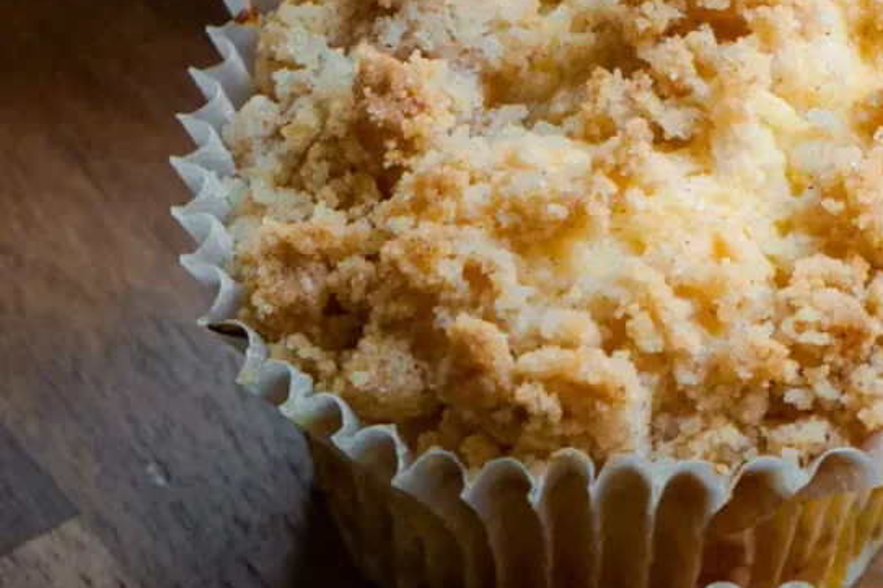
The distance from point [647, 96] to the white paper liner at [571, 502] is 0.04 metres.
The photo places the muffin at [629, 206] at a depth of 0.28 metres.
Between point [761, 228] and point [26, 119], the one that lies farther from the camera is point [26, 119].
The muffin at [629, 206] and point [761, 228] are 0.01 metres apart.
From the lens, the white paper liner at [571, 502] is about 0.28 metres away.
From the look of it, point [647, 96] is 0.29 metres from the camera.
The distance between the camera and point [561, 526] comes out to 0.29 metres.
